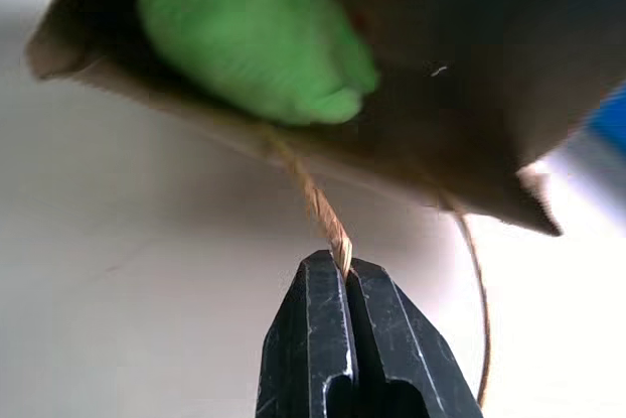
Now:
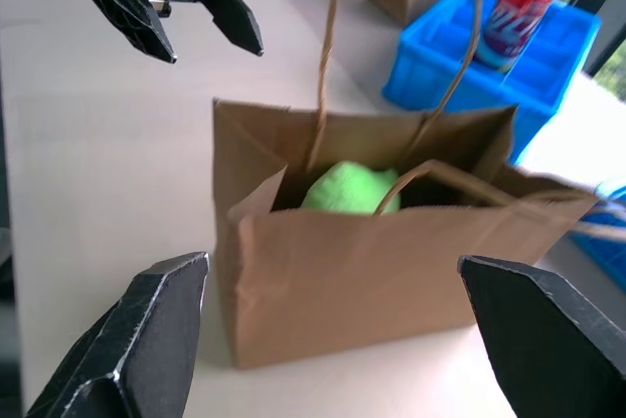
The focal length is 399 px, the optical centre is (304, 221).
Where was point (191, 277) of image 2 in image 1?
on the gripper
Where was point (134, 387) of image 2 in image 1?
on the gripper
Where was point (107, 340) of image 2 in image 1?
on the gripper
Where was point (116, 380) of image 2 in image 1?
on the gripper
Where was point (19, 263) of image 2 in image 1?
out of view
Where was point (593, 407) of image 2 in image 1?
on the gripper
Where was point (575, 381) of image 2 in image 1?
on the gripper
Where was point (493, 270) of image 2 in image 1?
on the gripper
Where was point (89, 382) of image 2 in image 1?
on the gripper
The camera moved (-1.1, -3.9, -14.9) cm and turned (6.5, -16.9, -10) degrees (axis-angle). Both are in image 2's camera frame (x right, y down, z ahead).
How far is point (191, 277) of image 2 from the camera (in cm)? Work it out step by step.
Match in image 1: it moves with the camera, so can't triangulate
Depth by eye: about 8.9 cm
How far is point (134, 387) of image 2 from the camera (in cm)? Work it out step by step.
Match in image 1: it moves with the camera, so can't triangulate
Depth by eye: about 6.0 cm
